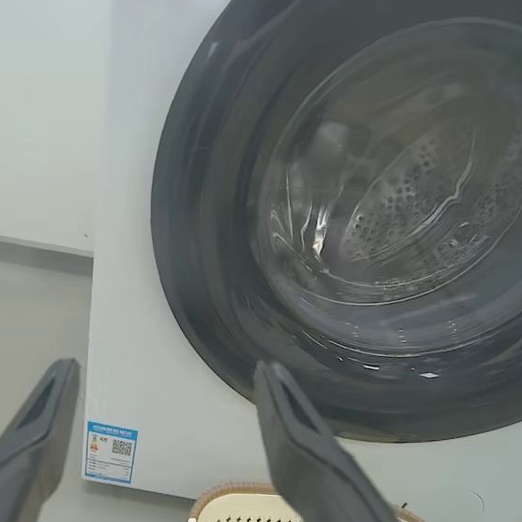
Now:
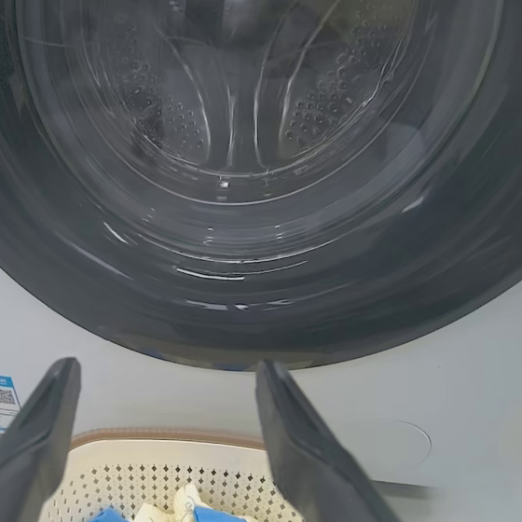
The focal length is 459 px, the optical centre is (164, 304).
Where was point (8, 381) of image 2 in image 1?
[134, 434]
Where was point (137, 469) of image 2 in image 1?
[254, 521]
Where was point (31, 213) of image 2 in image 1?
[230, 300]
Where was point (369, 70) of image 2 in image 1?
[492, 226]
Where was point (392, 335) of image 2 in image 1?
[494, 418]
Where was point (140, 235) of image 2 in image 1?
[300, 323]
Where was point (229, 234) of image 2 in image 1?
[366, 329]
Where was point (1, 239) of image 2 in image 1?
[201, 316]
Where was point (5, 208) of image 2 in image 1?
[212, 293]
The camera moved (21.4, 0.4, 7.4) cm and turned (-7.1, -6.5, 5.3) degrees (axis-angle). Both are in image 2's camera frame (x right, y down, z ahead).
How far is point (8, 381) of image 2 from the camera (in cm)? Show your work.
Same point in image 1: (134, 434)
Lens distortion: small
Without the rotation = (134, 434) rotated by (7.1, 6.5, -5.3) degrees = (195, 374)
Shift in x = 195 - 8 = 187 px
Pixels from centre = 195 - 164 = 31 px
Depth = (focal length * move right - pixels from centre * move ahead) / shift = (459 * 21.4 - 31 * 7.4) / 187 = (9822.6 - 229.4) / 187 = 9593.2 / 187 = 51.3 cm
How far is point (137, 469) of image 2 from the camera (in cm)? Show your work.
Same point in image 1: (254, 521)
Lens distortion: small
Without the rotation = (254, 521) rotated by (7.1, 6.5, -5.3) degrees = (321, 449)
Shift in x = 321 - 137 = 184 px
Pixels from centre = 321 - 164 = 157 px
Depth = (focal length * move right - pixels from centre * move ahead) / shift = (459 * 21.4 - 157 * 7.4) / 184 = (9822.6 - 1161.8) / 184 = 8660.8 / 184 = 47.1 cm
